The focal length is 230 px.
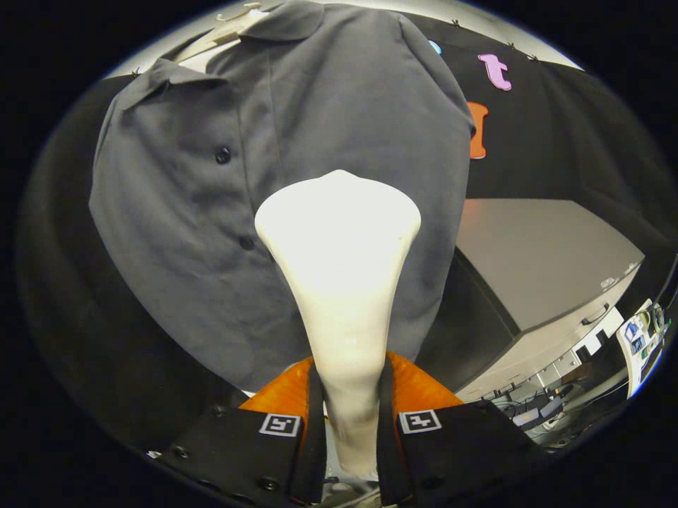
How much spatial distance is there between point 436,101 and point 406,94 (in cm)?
3.2

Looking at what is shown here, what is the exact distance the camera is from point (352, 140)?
173 millimetres

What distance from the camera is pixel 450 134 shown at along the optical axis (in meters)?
0.172

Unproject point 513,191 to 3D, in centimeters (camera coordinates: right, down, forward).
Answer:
(95.5, -40.6, 93.6)

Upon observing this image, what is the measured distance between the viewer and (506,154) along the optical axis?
815mm

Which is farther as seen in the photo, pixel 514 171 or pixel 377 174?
pixel 514 171

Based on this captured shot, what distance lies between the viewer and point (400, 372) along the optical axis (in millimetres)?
104

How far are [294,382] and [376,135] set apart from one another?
0.216m

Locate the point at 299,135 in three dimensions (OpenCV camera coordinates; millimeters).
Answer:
(-35, -117, 168)

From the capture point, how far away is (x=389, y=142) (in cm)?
17.5

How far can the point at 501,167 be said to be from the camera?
2.836 ft

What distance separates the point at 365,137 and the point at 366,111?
0.030 m

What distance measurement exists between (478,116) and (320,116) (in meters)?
1.054

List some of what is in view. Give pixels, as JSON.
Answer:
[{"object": "hanger", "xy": [232, 21]}, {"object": "lit screen", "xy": [640, 341]}, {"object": "grey button-up shirt", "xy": [203, 226]}, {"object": "white garment steamer", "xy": [340, 282]}]

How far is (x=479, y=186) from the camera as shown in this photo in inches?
37.10

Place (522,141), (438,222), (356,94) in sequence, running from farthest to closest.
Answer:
(522,141), (438,222), (356,94)

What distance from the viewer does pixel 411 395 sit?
0.081 metres

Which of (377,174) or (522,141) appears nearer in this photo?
(377,174)
